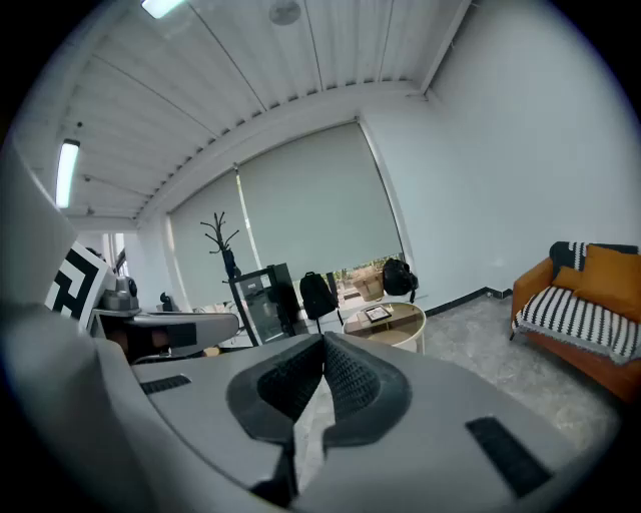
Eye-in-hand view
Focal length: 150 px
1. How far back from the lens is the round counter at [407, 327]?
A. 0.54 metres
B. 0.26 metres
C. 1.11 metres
C
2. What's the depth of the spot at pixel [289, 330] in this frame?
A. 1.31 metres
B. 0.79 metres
A
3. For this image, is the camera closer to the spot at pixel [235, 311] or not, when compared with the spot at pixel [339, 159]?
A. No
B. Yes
A
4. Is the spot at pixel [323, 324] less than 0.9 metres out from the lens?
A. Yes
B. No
B
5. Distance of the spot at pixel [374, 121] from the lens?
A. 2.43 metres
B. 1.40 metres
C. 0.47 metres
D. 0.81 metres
B
